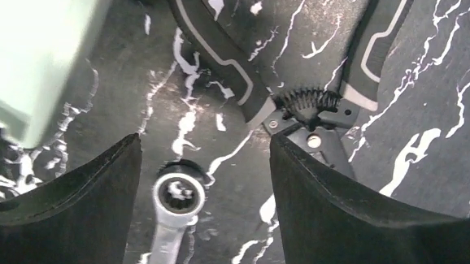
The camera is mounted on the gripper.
Which way is the spring-loaded pliers at (385,26), left or right of the gripper jaws?

Right.

What's the spacing between the jaw tips and the ratchet wrench at (176,194), in mm? Roughly is fine.

About 90 millimetres.

Does the TCP fall short of the spring-loaded pliers at (385,26) after 37 millimetres along its heading?

Yep.

The toolbox at (50,2), left or right of the fingertips, and how much, in mm? Roughly is fine.

Left by 36 millimetres.

